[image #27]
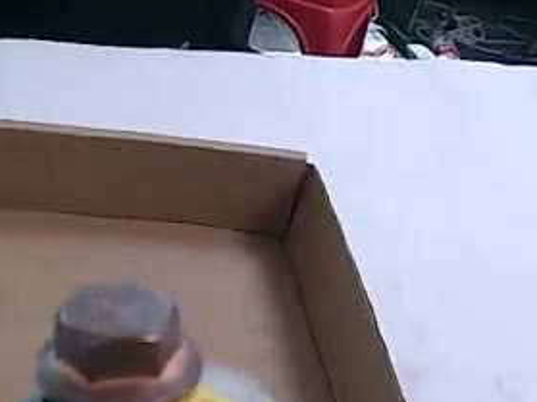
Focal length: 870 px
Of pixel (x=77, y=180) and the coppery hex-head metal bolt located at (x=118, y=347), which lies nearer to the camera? The coppery hex-head metal bolt located at (x=118, y=347)
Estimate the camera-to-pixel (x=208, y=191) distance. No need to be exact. 36 cm
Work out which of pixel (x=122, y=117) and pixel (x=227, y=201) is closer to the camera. Pixel (x=227, y=201)
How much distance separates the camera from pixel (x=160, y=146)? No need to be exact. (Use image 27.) 35 cm
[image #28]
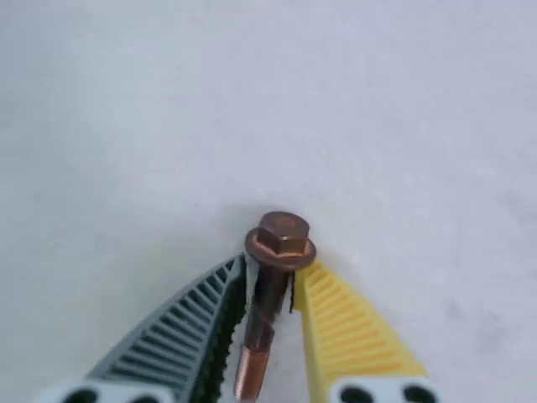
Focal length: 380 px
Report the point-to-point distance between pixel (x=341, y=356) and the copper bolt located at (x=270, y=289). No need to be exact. 3 cm
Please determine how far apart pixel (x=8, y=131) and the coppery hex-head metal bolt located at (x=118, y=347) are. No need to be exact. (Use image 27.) 24 cm
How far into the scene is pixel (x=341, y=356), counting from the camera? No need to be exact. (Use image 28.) 9 cm
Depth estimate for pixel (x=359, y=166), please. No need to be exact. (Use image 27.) 45 cm
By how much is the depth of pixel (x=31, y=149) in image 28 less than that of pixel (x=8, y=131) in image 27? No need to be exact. 21 cm
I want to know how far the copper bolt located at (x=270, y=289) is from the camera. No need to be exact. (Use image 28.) 11 cm
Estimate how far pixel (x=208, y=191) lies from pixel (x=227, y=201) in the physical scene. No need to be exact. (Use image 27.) 1 cm
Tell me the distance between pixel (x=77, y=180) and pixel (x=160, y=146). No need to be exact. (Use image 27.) 4 cm
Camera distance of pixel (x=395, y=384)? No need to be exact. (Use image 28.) 8 cm
